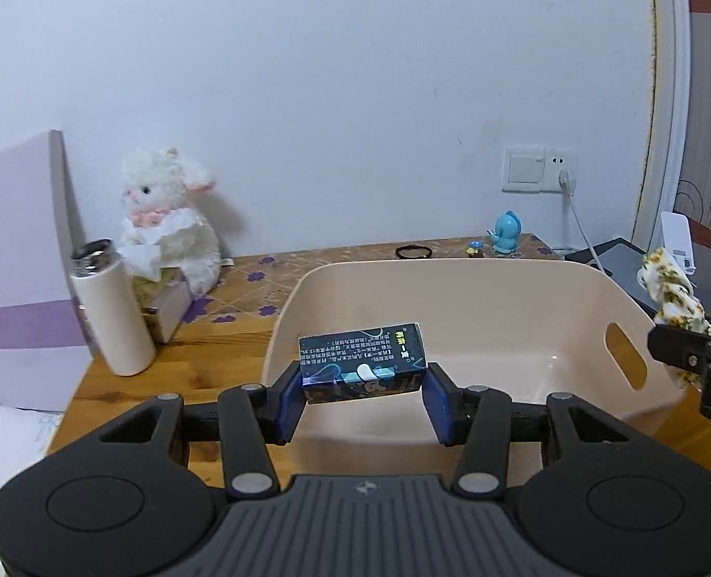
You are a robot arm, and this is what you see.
Q: Does the gap between the lens and point 98,149 exceed 100 cm?
A: No.
Q: the depth at point 119,398? [cm] Number only.
A: 37
Q: is point 164,1 nearer to camera compared to point 586,227
A: Yes.
Q: Compute the depth of point 316,273 in camera coordinates. [cm] Number only.
A: 35
Q: So how far is point 98,149 from point 127,326? [cm] Number only.
A: 37
Q: Please tell me the depth of point 435,312 as seen from the camera. [cm] Number only.
A: 38
Q: distance from camera to point 127,326? [cm] Number only.
A: 38
